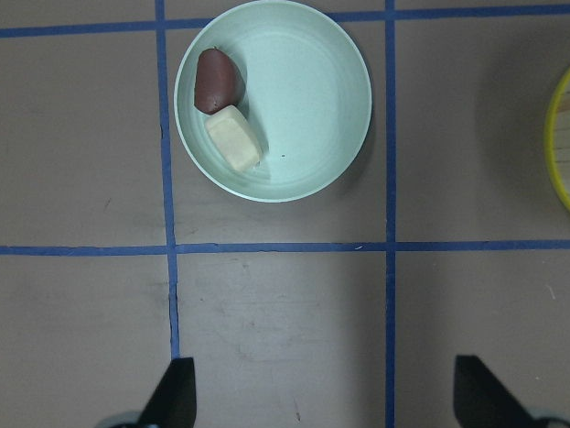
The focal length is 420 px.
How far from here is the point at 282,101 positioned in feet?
1.466

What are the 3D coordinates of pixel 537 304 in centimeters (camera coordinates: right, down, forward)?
(27.2, 9.8, 45.2)

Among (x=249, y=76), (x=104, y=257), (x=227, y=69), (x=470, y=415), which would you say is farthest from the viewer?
(x=104, y=257)

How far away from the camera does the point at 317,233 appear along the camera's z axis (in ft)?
1.512

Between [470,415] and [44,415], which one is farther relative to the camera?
[44,415]

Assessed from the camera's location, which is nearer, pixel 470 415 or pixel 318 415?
pixel 470 415

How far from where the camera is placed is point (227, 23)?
1.396 ft

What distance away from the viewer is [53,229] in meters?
0.481

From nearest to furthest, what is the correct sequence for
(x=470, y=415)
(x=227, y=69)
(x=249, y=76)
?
(x=470, y=415), (x=227, y=69), (x=249, y=76)

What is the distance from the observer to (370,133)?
0.446m

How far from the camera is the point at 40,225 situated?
48.1 centimetres

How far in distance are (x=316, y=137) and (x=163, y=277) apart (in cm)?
22.9

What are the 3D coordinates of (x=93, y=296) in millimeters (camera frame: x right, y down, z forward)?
(-218, 94, 485)

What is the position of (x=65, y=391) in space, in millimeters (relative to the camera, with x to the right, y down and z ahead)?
(-257, 208, 499)

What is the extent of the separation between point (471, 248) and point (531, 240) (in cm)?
6.2

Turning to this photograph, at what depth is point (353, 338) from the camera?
469 millimetres

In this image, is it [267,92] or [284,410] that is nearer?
[267,92]

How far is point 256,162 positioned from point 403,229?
6.81 inches

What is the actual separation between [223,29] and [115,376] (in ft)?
1.321

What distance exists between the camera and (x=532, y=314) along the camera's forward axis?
453 mm

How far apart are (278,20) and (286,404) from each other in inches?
16.39

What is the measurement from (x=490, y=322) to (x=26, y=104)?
563 millimetres

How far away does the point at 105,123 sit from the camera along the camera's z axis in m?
0.465
